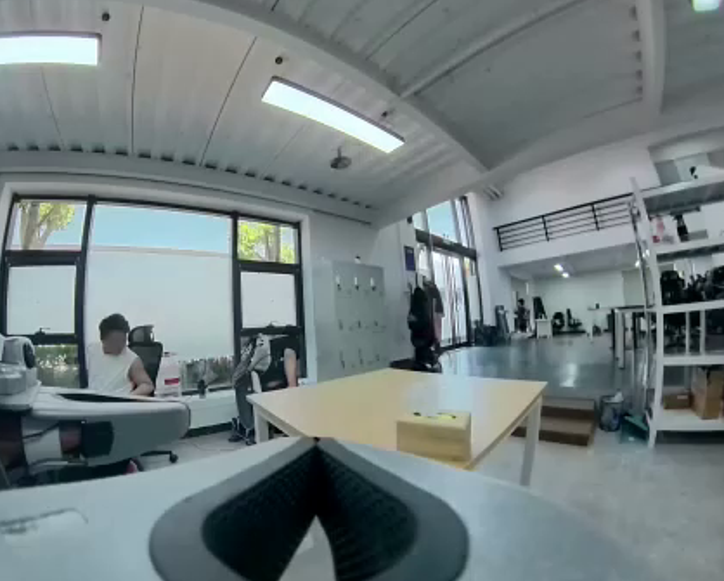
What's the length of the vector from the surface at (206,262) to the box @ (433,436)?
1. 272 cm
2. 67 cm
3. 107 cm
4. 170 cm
1.
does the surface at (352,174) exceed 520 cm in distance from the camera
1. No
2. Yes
1.
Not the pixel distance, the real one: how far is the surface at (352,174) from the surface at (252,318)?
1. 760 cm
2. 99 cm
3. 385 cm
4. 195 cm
4.
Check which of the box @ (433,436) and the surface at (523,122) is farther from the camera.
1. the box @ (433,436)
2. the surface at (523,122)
2.
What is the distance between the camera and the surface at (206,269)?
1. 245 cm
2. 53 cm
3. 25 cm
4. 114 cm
1.
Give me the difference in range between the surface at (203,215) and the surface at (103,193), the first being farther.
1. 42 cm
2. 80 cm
2.
